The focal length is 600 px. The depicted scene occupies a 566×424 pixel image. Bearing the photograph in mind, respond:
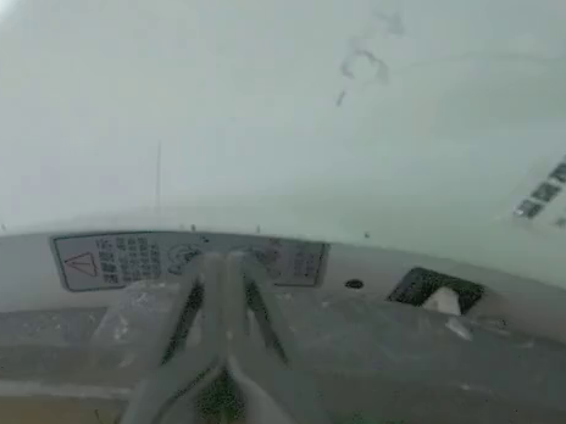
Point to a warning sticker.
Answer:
[120, 258]

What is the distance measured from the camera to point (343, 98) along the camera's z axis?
0.11 m

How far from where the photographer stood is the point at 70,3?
9.6 cm

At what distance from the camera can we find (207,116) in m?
0.11

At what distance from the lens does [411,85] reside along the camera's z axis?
106mm

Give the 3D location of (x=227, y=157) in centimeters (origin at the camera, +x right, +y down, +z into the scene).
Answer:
(-1.1, -1.1, 11.8)

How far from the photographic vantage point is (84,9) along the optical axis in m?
0.10

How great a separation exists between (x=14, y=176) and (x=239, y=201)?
0.05m

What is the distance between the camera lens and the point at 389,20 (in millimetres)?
97

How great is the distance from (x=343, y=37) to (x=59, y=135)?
57 millimetres

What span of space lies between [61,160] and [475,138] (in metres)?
0.08

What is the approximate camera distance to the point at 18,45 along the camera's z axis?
3.98 inches

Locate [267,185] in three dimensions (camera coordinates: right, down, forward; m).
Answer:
(-0.003, -0.005, 0.123)

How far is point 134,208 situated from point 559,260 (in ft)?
0.30

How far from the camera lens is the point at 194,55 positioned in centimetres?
10.2
